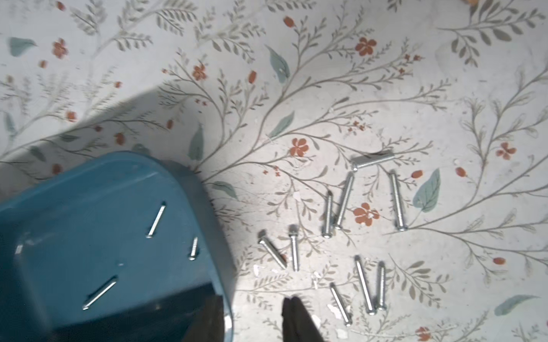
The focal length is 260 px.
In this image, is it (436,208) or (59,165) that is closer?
(436,208)

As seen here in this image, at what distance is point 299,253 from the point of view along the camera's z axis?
233 mm

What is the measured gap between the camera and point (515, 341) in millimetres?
225

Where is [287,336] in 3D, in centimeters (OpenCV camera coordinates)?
(0.4, 5.0, 8.5)

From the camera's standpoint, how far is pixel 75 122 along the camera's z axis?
24.1 centimetres

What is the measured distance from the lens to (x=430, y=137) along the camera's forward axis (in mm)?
214

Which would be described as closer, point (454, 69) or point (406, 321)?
point (454, 69)

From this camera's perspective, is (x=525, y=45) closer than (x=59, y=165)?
Yes

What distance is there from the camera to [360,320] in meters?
0.234

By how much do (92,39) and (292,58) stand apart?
0.192 meters

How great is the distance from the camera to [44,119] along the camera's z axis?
244 mm

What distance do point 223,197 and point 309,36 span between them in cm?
15.0

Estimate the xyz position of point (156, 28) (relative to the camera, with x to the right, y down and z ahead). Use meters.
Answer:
(-0.108, -0.122, 0.225)

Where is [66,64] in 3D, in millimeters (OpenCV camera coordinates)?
(-205, -98, 236)

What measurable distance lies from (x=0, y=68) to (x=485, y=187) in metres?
0.461

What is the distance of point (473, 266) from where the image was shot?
22.1cm

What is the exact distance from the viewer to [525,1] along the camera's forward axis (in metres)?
0.198

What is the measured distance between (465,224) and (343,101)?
134mm

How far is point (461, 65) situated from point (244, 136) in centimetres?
17.7

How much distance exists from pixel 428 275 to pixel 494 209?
70 millimetres

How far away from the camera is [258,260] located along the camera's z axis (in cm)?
23.8
